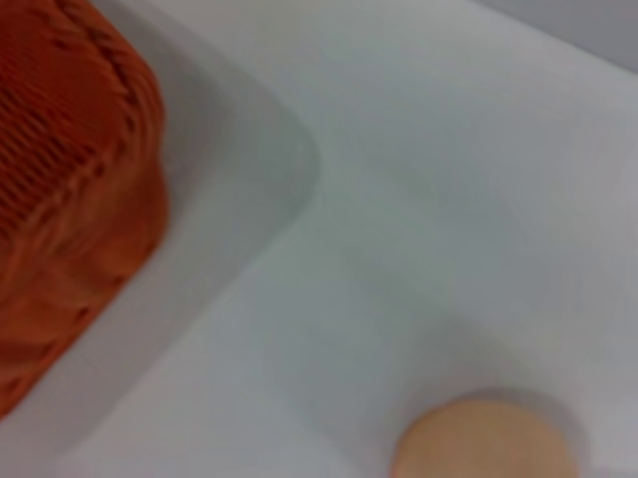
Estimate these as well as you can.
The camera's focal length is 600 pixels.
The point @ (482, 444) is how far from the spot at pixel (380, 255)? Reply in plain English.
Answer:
That's roughly 3.3 in.
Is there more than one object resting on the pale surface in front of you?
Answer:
Yes, there is.
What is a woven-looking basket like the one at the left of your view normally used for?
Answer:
It is normally used for holding or storing small items.
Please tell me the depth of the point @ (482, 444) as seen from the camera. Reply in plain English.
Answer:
8.7 in or so.
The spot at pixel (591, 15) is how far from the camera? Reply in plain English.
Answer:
I'd say 10.5 in.
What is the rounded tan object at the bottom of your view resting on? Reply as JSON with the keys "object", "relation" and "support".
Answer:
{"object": "rounded tan object", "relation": "on", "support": "pale surface"}
